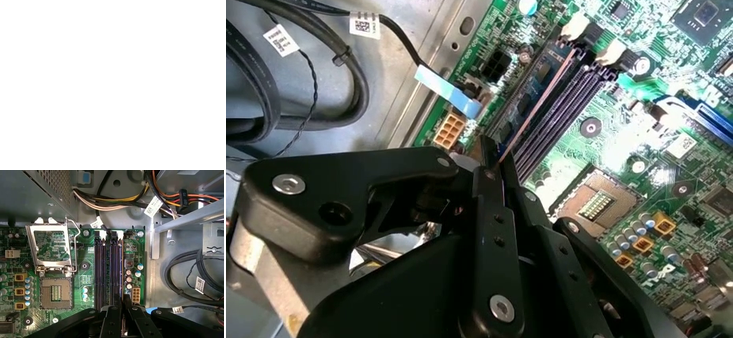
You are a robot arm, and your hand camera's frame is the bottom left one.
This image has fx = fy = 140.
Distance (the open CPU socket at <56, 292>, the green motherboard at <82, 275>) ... 4.1 cm
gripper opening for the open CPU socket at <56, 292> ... 4.1 cm
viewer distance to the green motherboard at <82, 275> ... 18.3 cm
